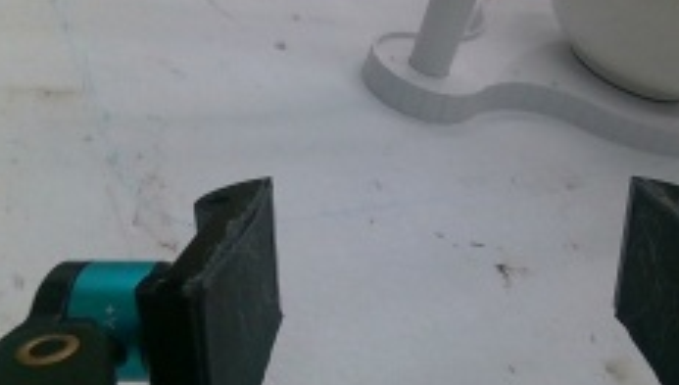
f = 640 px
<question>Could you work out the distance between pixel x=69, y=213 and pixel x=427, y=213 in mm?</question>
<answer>approx. 123 mm</answer>
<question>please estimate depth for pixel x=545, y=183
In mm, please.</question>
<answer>approx. 278 mm</answer>
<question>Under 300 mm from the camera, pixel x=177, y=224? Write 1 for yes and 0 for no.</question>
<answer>1</answer>
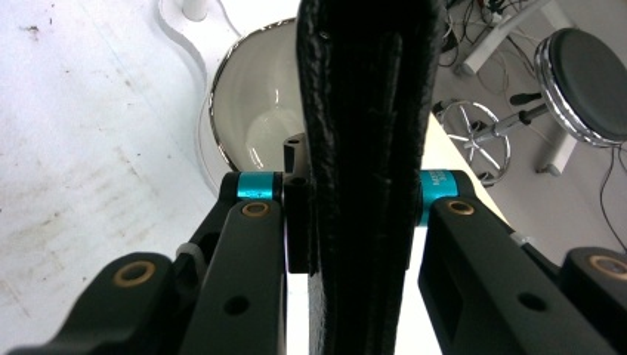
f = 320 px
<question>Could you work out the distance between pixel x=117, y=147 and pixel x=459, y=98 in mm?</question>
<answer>approx. 1383 mm</answer>
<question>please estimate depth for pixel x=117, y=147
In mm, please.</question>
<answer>approx. 244 mm</answer>
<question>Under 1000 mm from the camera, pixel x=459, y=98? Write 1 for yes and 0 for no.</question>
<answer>0</answer>
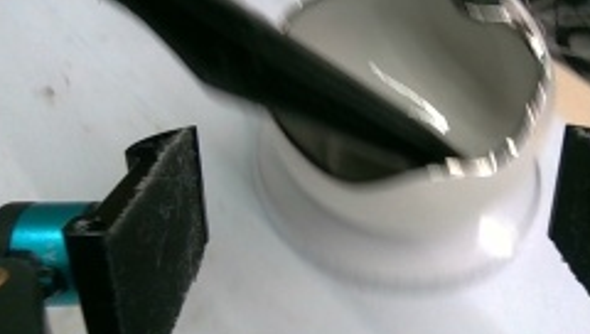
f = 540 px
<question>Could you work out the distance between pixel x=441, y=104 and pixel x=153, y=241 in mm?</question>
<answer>approx. 213 mm</answer>
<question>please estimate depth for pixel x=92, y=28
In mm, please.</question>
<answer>approx. 383 mm</answer>
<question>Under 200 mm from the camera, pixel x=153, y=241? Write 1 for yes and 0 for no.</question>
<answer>1</answer>
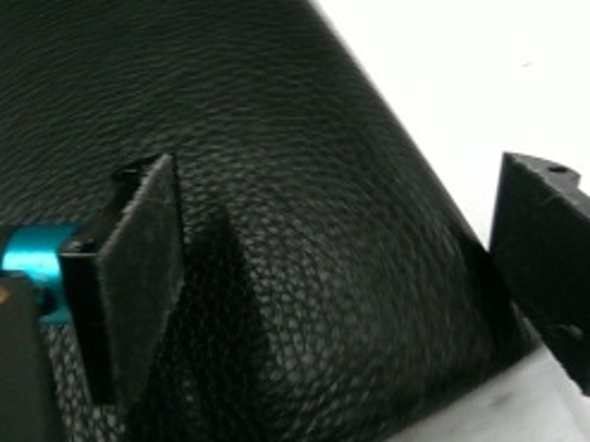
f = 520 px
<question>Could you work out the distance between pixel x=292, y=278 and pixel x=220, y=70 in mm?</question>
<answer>approx. 59 mm</answer>
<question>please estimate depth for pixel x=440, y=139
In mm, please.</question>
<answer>approx. 130 mm</answer>
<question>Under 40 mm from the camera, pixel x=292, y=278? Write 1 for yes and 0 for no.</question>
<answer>0</answer>
